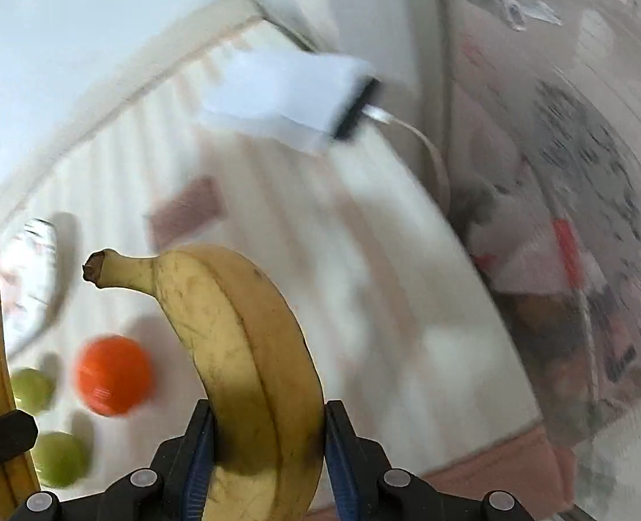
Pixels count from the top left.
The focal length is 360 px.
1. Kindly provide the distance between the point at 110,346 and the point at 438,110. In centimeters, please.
roughly 45.3 cm
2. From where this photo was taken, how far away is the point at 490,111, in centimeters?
roughly 33.3 cm
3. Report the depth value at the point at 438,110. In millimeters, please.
roughly 426 mm
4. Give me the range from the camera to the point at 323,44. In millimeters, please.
roughly 336 mm
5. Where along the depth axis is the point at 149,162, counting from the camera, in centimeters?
roughly 33.4 cm
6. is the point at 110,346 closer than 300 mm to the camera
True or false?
true
